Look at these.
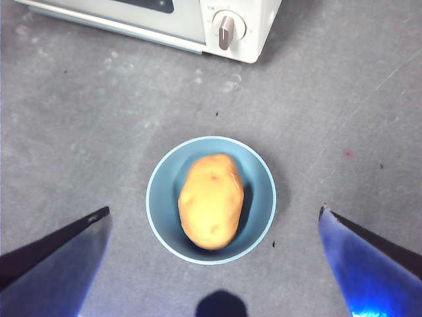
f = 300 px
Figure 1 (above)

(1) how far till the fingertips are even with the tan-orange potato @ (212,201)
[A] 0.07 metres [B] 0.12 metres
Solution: [B] 0.12 metres
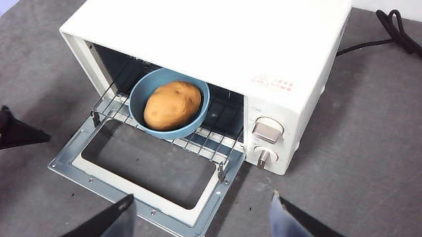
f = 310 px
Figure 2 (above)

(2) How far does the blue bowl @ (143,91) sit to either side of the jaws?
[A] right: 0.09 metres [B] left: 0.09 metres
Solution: [B] left: 0.09 metres
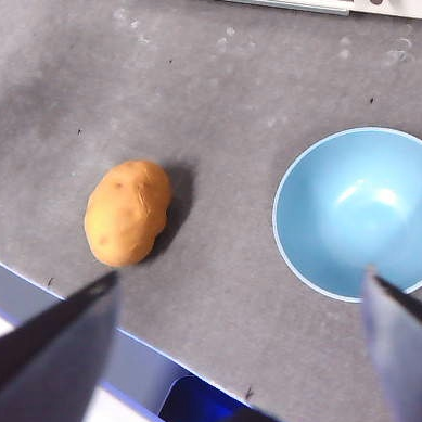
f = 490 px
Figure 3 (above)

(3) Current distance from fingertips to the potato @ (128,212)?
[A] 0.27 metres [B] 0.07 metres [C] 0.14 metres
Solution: [A] 0.27 metres
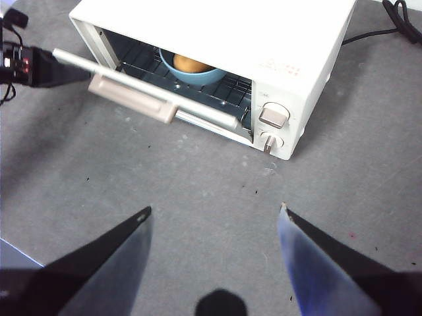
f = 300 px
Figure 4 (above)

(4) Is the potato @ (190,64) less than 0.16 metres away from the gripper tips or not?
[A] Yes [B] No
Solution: [B] No
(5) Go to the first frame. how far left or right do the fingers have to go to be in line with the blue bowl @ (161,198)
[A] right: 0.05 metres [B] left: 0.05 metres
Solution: [B] left: 0.05 metres
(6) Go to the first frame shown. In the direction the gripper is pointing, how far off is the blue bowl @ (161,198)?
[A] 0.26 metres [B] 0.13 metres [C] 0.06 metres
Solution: [B] 0.13 metres
